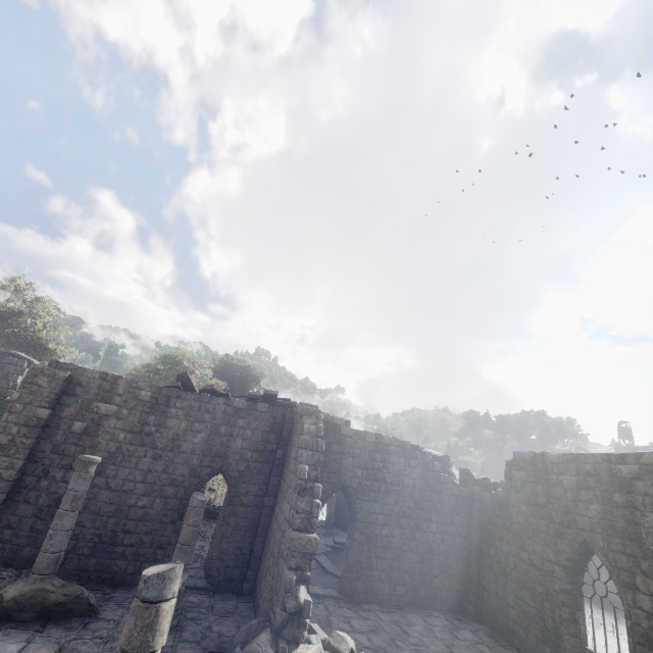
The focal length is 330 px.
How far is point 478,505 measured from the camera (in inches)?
605

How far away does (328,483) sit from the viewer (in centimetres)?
1428

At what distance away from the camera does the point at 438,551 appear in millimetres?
14609

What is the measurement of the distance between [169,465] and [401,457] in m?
10.2

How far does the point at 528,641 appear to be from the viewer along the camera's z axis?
11.6 meters

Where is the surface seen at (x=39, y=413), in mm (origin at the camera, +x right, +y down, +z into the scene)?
(-10577, 3213, 12023)

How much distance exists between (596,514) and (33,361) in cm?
2693

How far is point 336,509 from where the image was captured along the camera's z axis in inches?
909

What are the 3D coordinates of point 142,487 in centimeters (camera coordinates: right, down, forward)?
(-706, 616, 1252)

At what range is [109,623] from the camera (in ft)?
29.1

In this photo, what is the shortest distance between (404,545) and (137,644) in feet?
43.6

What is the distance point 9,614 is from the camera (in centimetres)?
838

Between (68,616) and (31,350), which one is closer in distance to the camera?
(68,616)

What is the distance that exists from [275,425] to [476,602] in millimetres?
11451

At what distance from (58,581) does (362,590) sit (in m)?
10.6

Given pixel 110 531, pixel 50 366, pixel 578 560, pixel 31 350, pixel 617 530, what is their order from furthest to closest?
pixel 31 350, pixel 50 366, pixel 110 531, pixel 578 560, pixel 617 530

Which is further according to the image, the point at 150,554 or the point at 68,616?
the point at 150,554

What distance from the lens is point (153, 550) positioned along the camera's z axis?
39.3ft

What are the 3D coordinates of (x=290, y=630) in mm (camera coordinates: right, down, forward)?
(-857, 7183, 7727)

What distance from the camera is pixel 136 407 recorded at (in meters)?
13.3

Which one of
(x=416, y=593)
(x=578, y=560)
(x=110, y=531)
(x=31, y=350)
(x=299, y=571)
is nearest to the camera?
(x=299, y=571)

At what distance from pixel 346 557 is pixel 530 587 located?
6.89 metres
